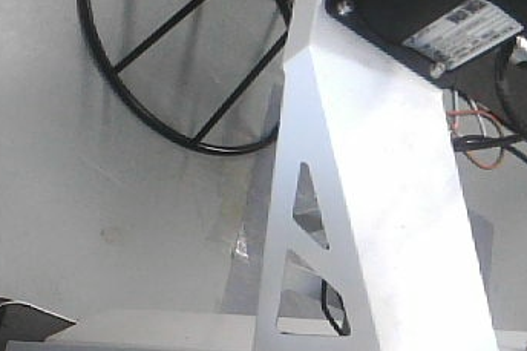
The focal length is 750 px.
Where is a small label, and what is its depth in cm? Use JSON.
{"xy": [478, 25], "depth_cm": 40.6}
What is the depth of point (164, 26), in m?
1.21
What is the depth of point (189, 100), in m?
1.34
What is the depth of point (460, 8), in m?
0.39
